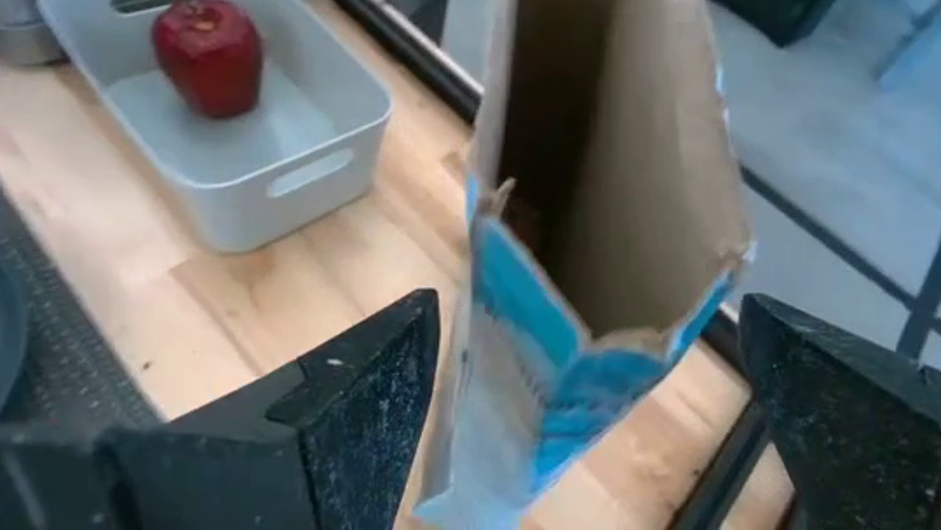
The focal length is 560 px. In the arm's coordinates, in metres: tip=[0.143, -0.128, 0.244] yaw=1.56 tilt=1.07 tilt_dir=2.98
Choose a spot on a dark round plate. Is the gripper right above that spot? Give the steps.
Dark round plate: pixel (0, 311)
Going straight down, the gripper lands: below the picture
Gap right in the picture ~ -0.241 m
Gap up in the picture ~ 0.090 m
Picture right, in the arm's axes = (cos(yaw), sin(yaw)) = (cos(1.56), sin(1.56)) = (0.011, 1.000)
Picture up, in the arm's axes = (-sin(yaw), cos(yaw)) = (-1.000, 0.011)
Move = gap right * picture right + gap up * picture up = -0.241 * (0.011, 1.000) + 0.090 * (-1.000, 0.011) = (-0.093, -0.240) m
New position = tip + move = (0.143, -0.128) + (-0.093, -0.240) = (0.050, -0.368) m
Distance to move = sqrt((-0.093)**2 + (-0.240)**2) = 0.257 m
Lined up (within 0.02 m)? 0.257 >= 0.02, so no
